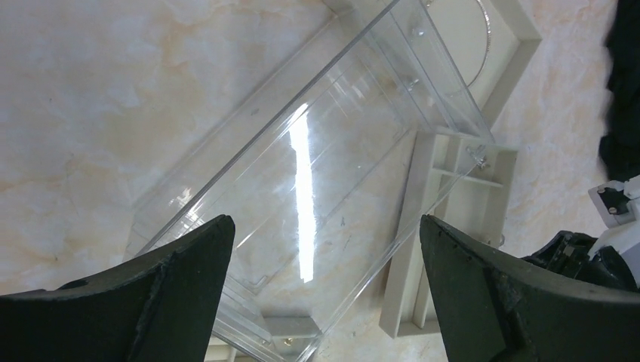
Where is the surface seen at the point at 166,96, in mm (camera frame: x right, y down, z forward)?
(-119, -63, 243)

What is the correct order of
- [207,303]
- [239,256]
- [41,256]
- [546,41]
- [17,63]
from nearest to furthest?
[207,303] → [17,63] → [41,256] → [239,256] → [546,41]

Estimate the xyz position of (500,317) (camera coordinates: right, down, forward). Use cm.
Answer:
(4.3, 3.4, 8.0)

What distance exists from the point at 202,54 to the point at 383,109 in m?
0.173

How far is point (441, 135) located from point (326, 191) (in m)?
0.126

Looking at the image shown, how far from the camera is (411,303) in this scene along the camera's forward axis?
0.379m

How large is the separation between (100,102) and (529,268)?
0.266m

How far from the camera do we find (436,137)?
1.064 feet

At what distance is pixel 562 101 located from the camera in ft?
1.466

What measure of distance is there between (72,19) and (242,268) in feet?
0.740

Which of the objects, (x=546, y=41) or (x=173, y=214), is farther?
(x=546, y=41)

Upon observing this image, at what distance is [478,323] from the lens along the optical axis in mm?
91

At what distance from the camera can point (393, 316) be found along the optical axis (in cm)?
36.2

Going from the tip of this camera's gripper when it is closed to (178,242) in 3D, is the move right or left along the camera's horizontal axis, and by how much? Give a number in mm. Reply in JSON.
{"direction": "left", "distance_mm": 49}

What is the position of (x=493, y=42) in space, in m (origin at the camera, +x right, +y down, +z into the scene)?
(0.191, -0.158, 0.367)

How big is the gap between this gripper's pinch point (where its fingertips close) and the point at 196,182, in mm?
158

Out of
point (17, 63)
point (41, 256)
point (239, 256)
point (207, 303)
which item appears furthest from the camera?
point (239, 256)

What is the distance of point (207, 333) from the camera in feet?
0.383

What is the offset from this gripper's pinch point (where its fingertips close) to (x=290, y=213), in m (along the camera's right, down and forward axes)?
(-0.033, 0.011, 0.160)

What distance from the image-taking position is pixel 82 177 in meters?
0.232

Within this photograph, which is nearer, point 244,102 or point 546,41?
point 244,102

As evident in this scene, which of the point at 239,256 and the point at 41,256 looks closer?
the point at 41,256

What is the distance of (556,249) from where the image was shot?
31.5 centimetres

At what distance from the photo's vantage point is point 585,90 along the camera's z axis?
46.4 cm

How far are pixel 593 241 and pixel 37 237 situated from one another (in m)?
0.460

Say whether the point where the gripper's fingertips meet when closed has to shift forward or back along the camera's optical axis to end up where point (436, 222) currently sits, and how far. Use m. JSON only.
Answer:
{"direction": "back", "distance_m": 0.019}

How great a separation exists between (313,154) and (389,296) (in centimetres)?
18.8
